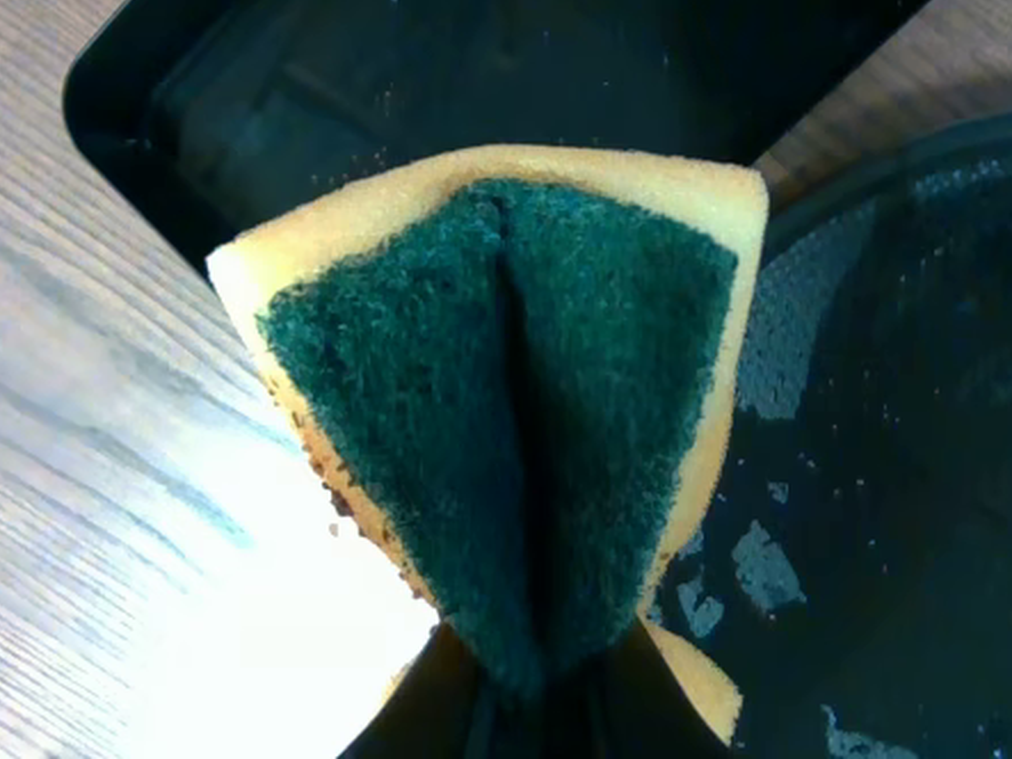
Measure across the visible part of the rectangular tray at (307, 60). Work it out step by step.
Physical size ≈ 26.9 cm
Opposite edges: (65, 104), (812, 104)
Size in the image = 812 − 65 = 747 px
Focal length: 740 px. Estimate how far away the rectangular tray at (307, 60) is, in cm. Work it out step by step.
Distance = focal length × physical size ÷ size in the image = 740 × 26.9 ÷ 747 = 26.6 cm
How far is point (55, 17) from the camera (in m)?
0.295
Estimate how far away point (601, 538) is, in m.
0.069
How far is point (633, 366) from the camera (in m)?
0.067
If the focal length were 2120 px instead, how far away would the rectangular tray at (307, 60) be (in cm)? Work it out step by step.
Distance = focal length × physical size ÷ size in the image = 2120 × 26.9 ÷ 747 = 76.3 cm
